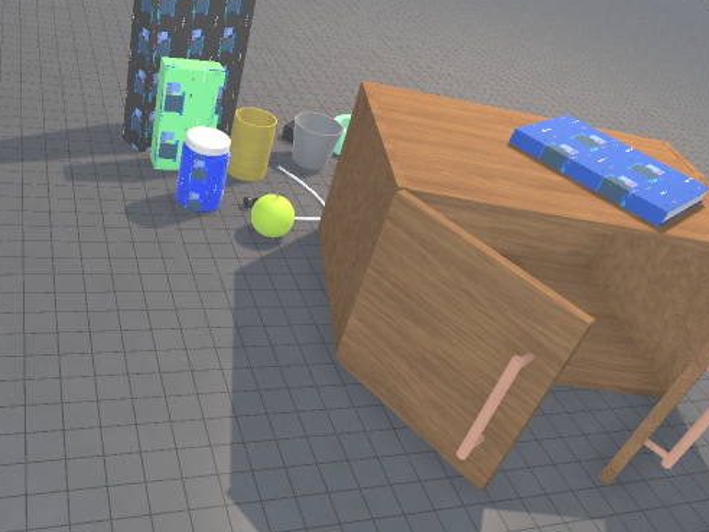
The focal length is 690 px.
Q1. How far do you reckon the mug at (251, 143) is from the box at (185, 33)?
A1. About 200 mm.

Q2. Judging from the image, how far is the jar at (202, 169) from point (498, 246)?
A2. About 506 mm.

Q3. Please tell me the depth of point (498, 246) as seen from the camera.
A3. About 1179 mm.

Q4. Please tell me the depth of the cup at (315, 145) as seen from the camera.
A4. About 1233 mm.

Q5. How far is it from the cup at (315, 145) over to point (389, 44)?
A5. About 919 mm.

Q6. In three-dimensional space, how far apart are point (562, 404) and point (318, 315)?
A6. About 339 mm.

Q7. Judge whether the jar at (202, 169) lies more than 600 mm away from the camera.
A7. Yes.

